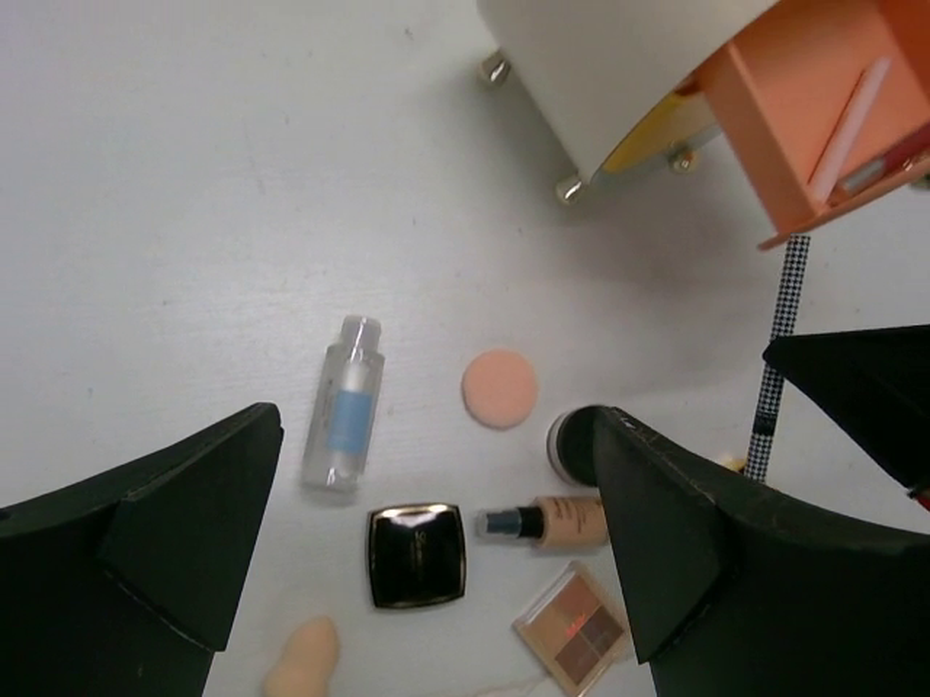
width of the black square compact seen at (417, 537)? Approx. 2.6 inches
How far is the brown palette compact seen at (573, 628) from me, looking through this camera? Approx. 16.1 inches
